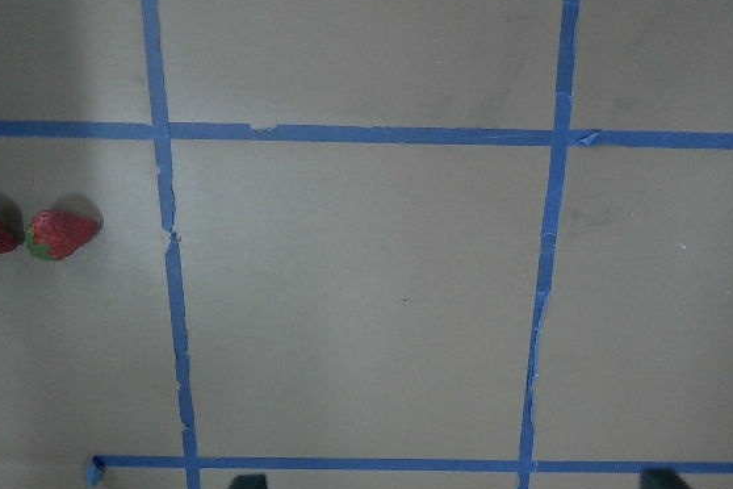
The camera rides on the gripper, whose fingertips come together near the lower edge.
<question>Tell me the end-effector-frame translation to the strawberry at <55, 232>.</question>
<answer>221 millimetres left / 57 millimetres up / 206 millimetres forward.</answer>
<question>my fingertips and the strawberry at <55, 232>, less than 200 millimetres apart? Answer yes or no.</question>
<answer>No.</answer>
